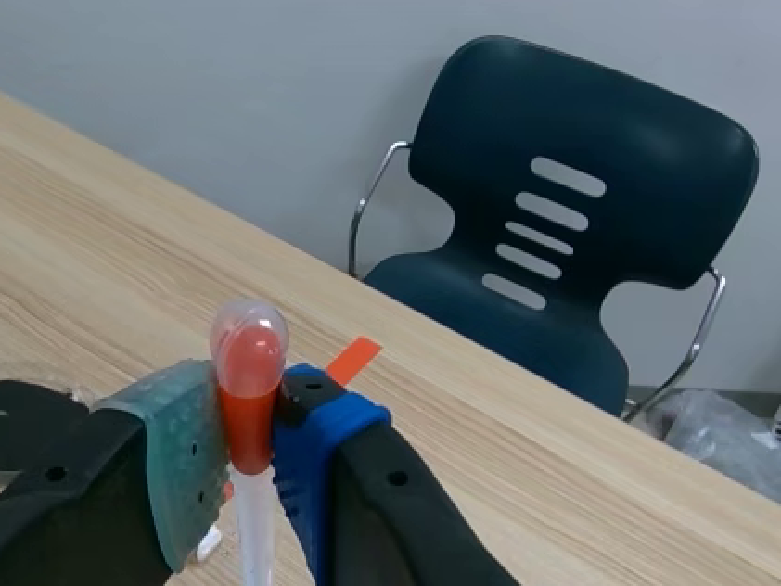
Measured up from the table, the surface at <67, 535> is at 27.6 cm.
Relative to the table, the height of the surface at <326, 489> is 27.1 cm.
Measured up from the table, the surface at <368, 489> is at 28.3 cm.
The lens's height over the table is 34.3 cm.
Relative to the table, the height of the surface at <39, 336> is 0.0 cm.
